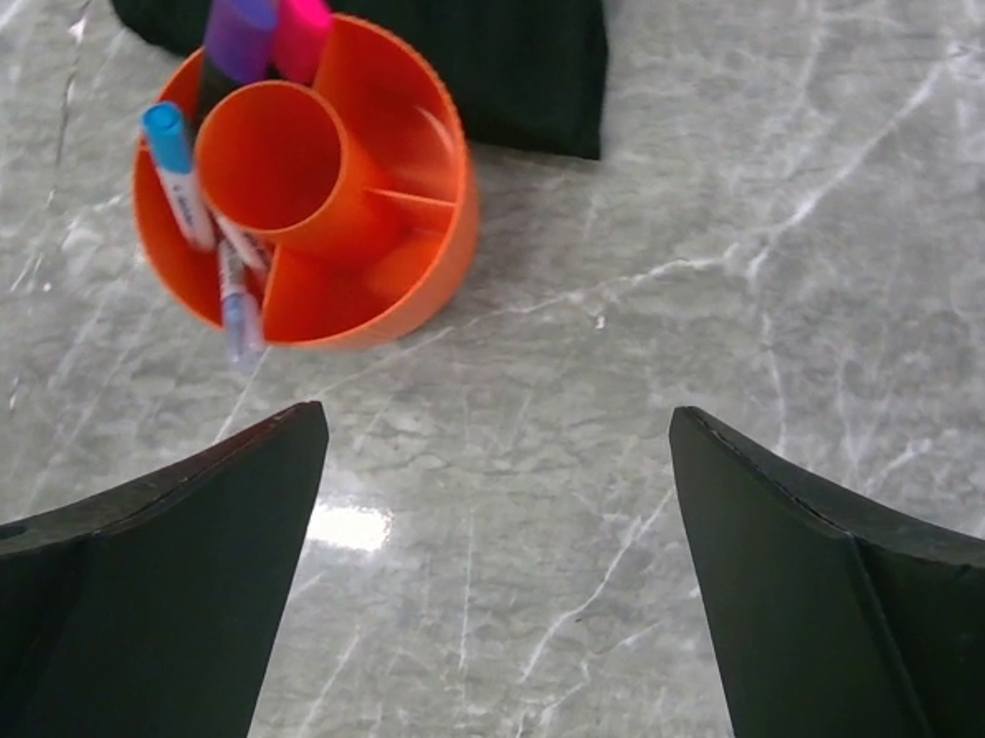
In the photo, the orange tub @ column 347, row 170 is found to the left of the gripper.
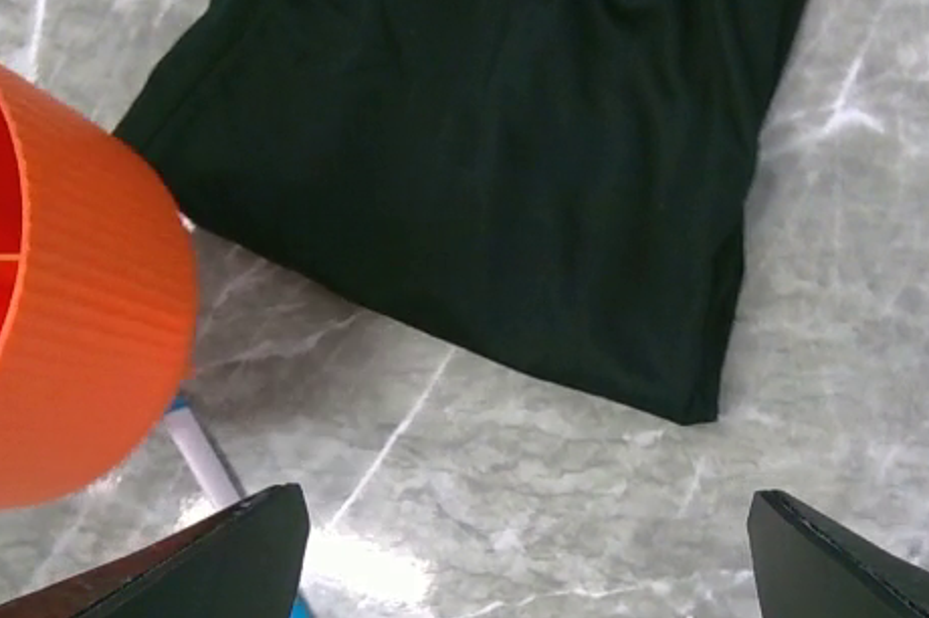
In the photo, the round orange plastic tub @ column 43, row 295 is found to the left of the gripper.
